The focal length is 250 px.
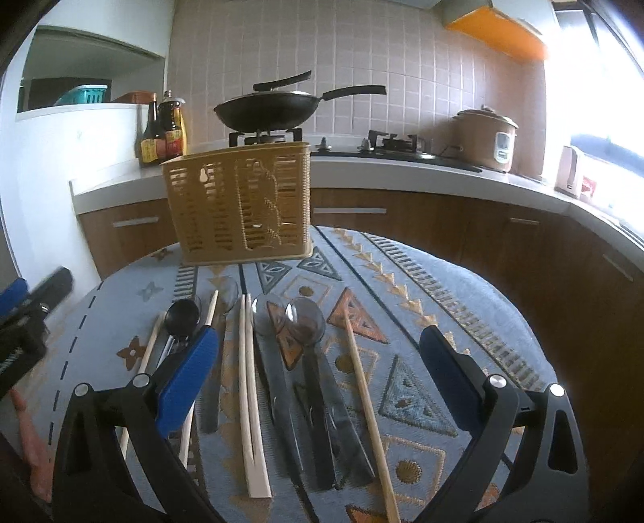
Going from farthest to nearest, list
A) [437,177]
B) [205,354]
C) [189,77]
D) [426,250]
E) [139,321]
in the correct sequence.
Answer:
[189,77] → [426,250] → [437,177] → [139,321] → [205,354]

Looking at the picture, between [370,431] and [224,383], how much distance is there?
114 mm

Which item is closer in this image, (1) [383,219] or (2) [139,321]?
(2) [139,321]

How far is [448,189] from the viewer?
0.450 m

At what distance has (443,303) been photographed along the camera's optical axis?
0.809 ft

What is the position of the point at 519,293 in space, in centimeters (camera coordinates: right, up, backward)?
(67.2, -10.8, -63.8)

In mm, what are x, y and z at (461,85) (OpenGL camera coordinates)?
(648, 816, -790)

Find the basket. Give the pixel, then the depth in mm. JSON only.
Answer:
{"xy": [242, 201], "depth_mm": 275}

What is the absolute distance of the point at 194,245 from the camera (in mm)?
298

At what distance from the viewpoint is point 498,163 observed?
728 millimetres

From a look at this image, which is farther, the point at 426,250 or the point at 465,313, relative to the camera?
the point at 426,250

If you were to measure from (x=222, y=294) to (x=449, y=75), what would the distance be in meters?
1.231

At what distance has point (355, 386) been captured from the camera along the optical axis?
168mm

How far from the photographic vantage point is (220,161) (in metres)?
0.245

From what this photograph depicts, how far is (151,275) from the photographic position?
0.288 meters

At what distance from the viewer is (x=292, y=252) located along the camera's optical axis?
32.2 cm

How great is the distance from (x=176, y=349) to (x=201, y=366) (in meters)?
0.139

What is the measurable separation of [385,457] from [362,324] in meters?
0.126
